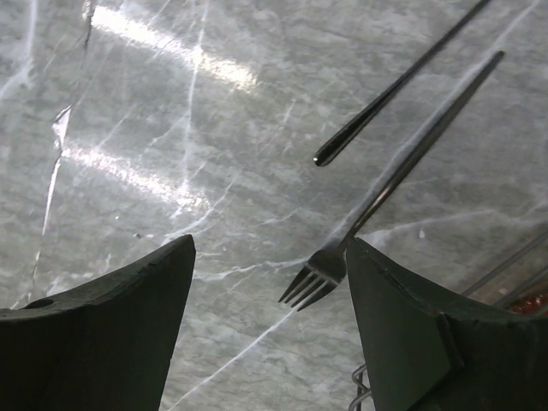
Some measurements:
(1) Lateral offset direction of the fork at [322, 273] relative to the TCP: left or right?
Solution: Going by the photo, right.
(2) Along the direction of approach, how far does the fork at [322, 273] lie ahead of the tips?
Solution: Roughly 0.031 meters ahead of the tips.
